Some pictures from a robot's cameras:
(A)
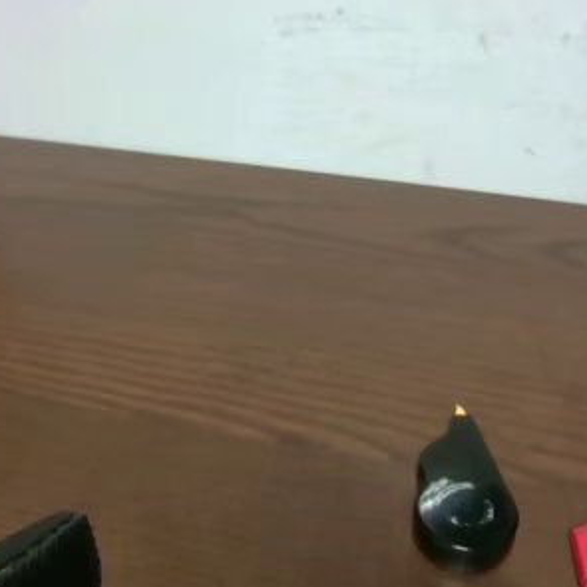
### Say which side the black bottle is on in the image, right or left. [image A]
right

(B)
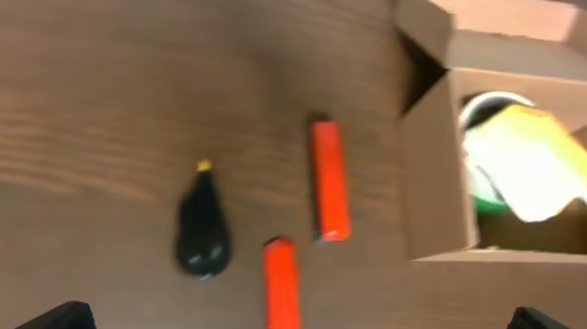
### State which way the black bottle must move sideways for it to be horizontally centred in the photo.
right

